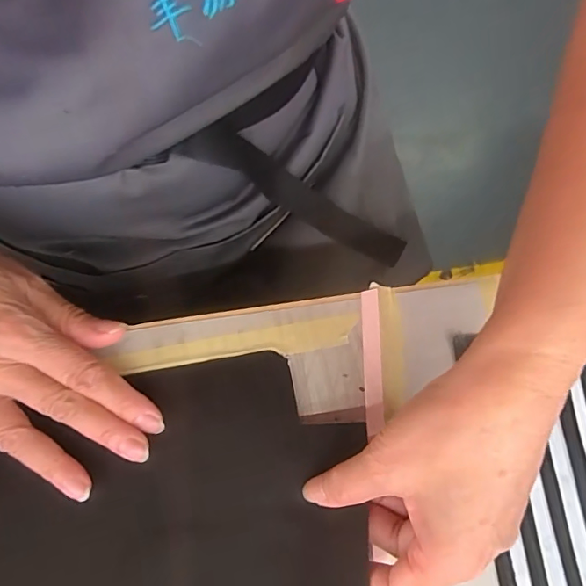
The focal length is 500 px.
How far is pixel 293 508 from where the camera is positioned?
25.5 centimetres

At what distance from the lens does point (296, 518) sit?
0.827 ft

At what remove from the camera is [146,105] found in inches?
9.67

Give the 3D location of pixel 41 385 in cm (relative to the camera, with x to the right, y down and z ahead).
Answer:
(-13.2, 4.9, 25.1)

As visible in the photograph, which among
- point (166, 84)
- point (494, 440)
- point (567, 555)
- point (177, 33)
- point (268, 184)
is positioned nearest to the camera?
point (494, 440)

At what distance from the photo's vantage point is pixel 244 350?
11.58 inches

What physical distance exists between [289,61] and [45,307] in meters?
0.188

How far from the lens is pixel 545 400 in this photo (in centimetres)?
18.7

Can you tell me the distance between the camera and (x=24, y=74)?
21.9 cm

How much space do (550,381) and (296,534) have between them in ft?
0.480

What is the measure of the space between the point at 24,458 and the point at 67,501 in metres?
0.033

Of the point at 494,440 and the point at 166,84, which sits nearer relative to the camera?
the point at 494,440

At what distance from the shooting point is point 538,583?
26.0 centimetres

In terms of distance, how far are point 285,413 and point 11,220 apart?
225mm

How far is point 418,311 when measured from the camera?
31.2 cm

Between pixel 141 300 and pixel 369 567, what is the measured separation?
0.858 ft

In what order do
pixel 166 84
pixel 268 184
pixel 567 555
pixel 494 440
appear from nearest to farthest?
pixel 494 440
pixel 166 84
pixel 567 555
pixel 268 184

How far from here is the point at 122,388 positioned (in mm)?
263

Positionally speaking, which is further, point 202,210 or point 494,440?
point 202,210

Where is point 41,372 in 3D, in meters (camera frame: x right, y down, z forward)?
(-0.132, 0.042, 0.253)

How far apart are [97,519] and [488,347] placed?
0.701 feet

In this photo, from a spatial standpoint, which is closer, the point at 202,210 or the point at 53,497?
the point at 53,497

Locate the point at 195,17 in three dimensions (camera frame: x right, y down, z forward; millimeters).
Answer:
(-39, -104, 213)
